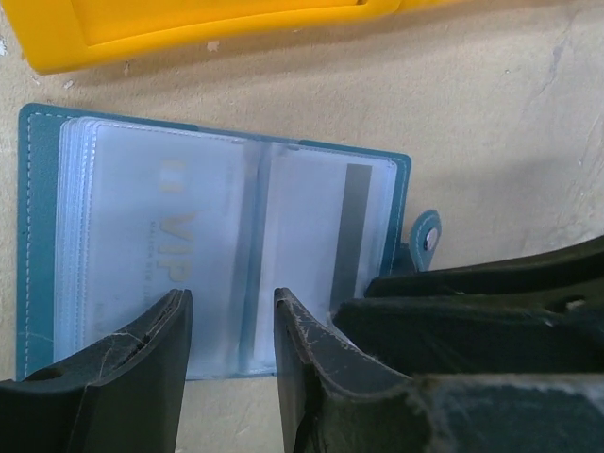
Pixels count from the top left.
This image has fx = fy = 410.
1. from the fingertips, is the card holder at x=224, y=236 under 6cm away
yes
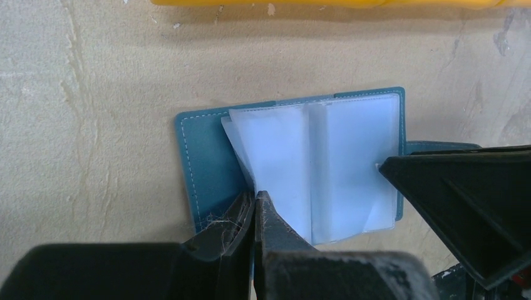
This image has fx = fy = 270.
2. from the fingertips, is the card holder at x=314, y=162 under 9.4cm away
yes
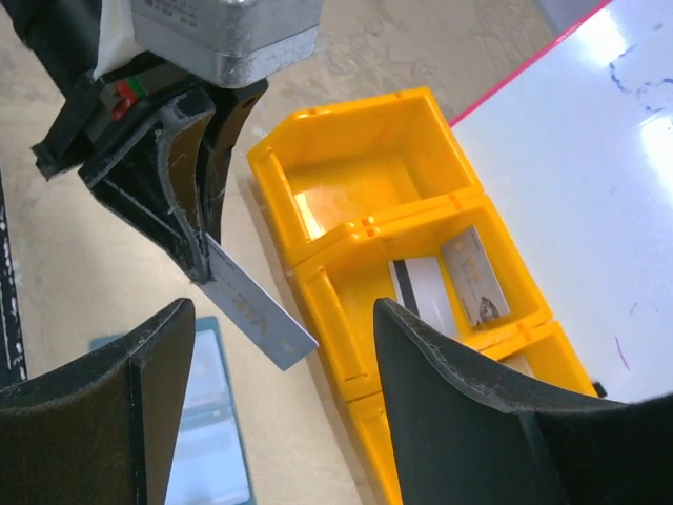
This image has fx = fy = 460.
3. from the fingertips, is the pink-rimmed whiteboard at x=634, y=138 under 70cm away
yes
